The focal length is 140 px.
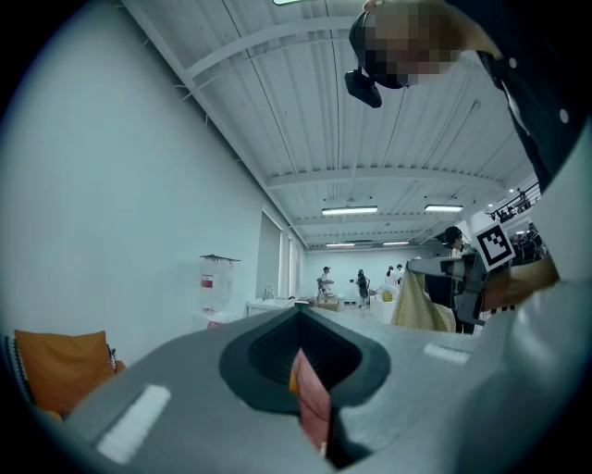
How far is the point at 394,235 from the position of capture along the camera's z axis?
428.0 centimetres

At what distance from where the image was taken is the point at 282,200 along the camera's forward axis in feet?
10.037

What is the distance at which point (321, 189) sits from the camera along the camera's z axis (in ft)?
8.699

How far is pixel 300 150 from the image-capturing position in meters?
1.791

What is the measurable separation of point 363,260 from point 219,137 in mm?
5070

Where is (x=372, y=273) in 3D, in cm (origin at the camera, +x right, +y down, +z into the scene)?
(266.7, 125.8, 447.8)

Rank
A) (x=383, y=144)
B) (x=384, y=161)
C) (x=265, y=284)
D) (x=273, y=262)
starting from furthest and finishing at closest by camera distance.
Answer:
(x=273, y=262), (x=265, y=284), (x=384, y=161), (x=383, y=144)

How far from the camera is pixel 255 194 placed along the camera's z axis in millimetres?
2279

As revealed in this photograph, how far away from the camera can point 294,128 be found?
1455 millimetres

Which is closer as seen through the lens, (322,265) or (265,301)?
(265,301)

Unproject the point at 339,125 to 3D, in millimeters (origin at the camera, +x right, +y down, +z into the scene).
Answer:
(511, -1350, 1371)

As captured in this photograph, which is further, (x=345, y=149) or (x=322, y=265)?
(x=322, y=265)

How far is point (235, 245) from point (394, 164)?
2667mm

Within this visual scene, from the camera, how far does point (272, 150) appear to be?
5.875 feet

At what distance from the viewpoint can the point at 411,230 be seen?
160.10 inches

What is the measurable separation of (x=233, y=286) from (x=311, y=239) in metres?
3.491

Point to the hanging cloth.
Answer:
(421,306)

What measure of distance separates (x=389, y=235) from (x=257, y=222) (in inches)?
173.35
